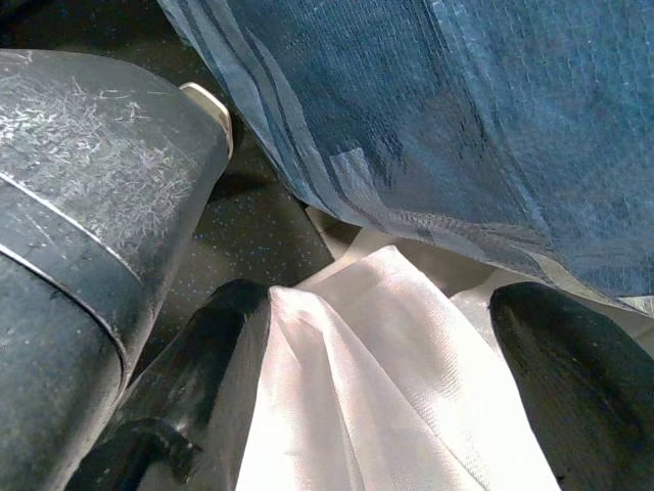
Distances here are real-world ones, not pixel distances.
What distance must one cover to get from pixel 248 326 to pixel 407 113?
0.307 ft

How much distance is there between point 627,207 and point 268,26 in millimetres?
150

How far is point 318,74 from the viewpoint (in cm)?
16.6

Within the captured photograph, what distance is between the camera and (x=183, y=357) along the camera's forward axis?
6.5cm

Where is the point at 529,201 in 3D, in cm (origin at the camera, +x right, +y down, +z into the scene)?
(6.1, -1.3, 12.4)

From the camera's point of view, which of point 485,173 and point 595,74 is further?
point 485,173

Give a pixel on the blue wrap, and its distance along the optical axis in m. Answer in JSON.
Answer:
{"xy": [460, 134], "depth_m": 0.125}

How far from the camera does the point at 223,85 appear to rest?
301 mm

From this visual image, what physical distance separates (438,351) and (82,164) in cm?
19.1

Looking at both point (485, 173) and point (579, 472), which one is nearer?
point (579, 472)

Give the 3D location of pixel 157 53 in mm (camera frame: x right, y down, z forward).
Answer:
(-204, -229, 493)

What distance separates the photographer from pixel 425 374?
211 mm

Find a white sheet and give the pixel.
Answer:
[359,399]

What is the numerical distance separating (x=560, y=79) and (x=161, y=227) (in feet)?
0.322

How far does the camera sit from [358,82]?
148mm

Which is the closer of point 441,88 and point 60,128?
point 60,128

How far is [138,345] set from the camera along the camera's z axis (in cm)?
8.7

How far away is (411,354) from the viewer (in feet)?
0.754

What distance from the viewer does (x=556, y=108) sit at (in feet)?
0.318
